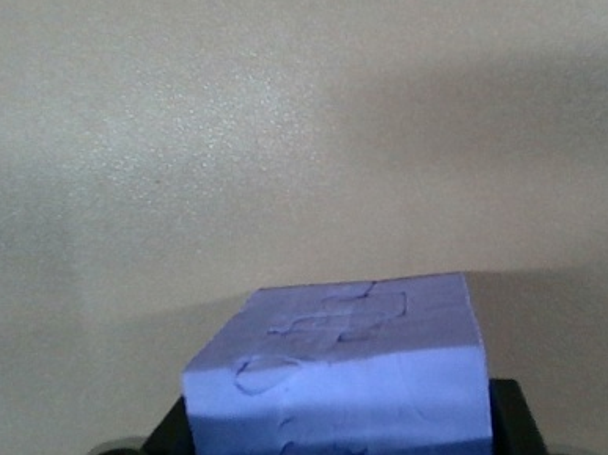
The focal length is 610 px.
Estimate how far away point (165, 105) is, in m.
0.178
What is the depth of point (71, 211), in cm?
18.3
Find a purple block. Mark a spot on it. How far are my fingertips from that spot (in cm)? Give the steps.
Where the fingertips would meet: at (356, 421), depth ≈ 16.4 cm
Purple block: at (338, 405), depth ≈ 12.3 cm
Forward = object depth − fingertip depth = 12.3 − 16.4 = -4.1 cm
Right of the fingertips ≈ -0.1 cm
Down from the fingertips ≈ -1.9 cm
Straight-line distance = √(forward² + right² + down²) = √((-4.1)² + (-0.1)² + (-1.9)²) = 4.5 cm
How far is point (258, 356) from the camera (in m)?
0.131
